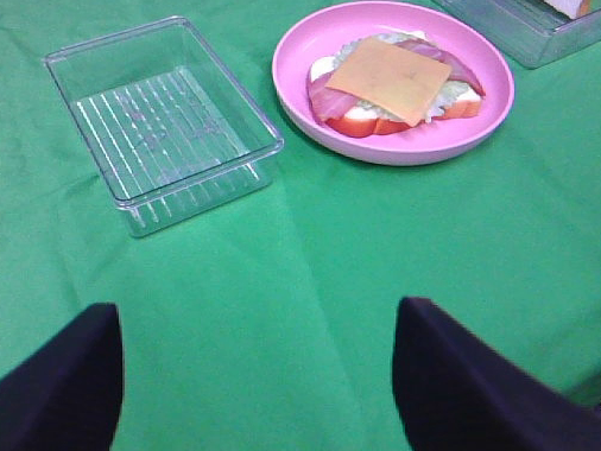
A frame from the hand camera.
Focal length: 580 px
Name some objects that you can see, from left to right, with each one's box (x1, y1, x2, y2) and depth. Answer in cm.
- clear plastic tray: [44, 17, 283, 236]; 50.9 cm
- pink plate: [272, 1, 514, 165]; 58.0 cm
- ham slice: [308, 72, 359, 122]; 50.6 cm
- cheese slice: [325, 37, 451, 127]; 50.1 cm
- ham slice: [396, 38, 485, 96]; 52.7 cm

